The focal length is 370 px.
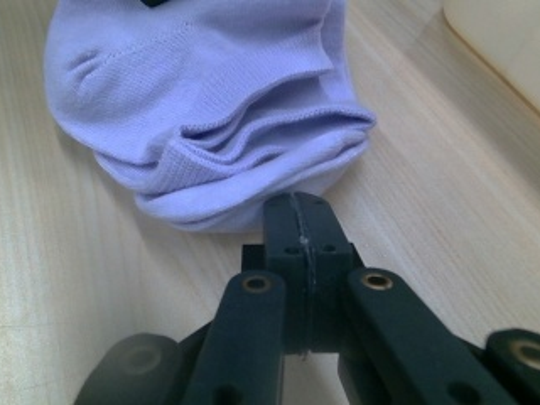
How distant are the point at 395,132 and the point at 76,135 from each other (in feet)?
0.377

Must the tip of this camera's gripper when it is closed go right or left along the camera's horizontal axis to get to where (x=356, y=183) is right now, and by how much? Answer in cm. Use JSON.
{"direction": "right", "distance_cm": 2.5}

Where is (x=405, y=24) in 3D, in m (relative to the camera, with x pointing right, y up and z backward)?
(0.063, 0.083, -0.170)

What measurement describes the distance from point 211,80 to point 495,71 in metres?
0.126

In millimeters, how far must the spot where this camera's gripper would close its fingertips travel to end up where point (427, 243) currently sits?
48

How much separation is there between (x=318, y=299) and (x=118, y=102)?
2.83 inches

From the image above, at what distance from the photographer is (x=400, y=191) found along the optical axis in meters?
0.131

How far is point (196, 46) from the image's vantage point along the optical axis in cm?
9.7

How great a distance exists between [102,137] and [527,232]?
137mm

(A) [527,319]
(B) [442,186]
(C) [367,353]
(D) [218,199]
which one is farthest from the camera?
(B) [442,186]

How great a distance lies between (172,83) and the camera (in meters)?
0.097

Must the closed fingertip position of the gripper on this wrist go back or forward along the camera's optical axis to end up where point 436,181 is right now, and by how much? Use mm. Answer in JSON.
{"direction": "forward", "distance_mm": 20}

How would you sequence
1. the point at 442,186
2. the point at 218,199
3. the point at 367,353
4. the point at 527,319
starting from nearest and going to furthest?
the point at 367,353 → the point at 218,199 → the point at 527,319 → the point at 442,186

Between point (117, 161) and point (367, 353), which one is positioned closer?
point (367, 353)

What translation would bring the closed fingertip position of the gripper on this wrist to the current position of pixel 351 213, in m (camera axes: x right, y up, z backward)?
(0.022, 0.003, -0.015)

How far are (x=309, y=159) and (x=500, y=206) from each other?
0.081 m

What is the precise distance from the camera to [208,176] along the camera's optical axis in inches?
3.51

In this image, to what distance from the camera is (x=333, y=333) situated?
7.3cm

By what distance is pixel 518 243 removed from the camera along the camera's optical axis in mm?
122

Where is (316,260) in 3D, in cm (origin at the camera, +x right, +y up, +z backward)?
(0.9, -1.1, -7.2)

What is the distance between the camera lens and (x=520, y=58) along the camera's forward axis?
0.140 metres

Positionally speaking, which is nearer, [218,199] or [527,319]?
[218,199]

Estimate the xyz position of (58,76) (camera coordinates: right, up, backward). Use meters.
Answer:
(-0.058, 0.034, -0.098)

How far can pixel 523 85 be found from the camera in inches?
5.64

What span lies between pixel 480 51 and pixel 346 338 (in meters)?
0.145

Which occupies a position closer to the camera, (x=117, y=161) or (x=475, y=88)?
(x=117, y=161)

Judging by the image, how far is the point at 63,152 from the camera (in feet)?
0.455
